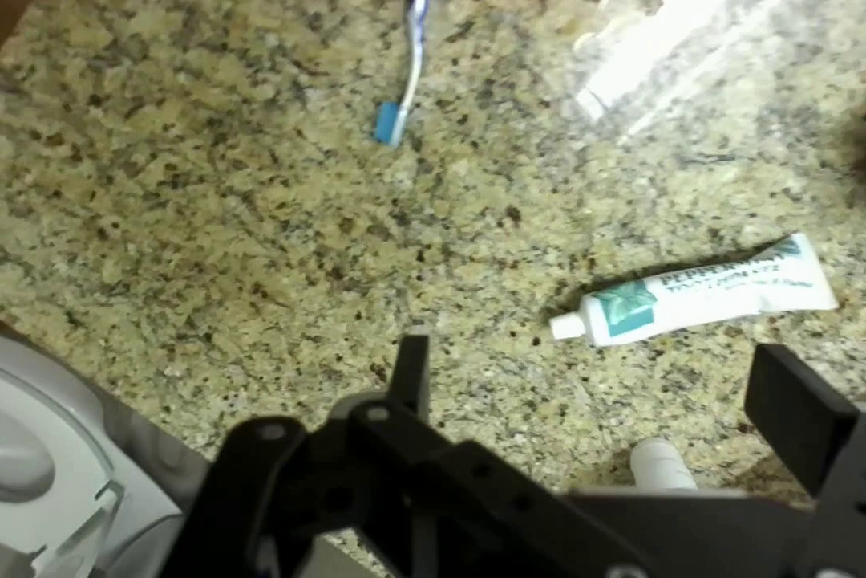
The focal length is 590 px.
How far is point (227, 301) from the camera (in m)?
0.400
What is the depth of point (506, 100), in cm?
34.5
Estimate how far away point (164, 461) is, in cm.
107.4
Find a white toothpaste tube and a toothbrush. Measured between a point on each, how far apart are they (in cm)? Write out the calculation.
White toothpaste tube: at (769, 283), depth ≈ 36.2 cm
Toothbrush: at (391, 119), depth ≈ 34.2 cm
Gap in the image plane ≈ 24.8 cm
Depth gap = 36.2 - 34.2 = 2.0 cm
Distance = √(gap in the image plane² + depth gap²) = √(24.8² + 2.0²) = 24.9 cm
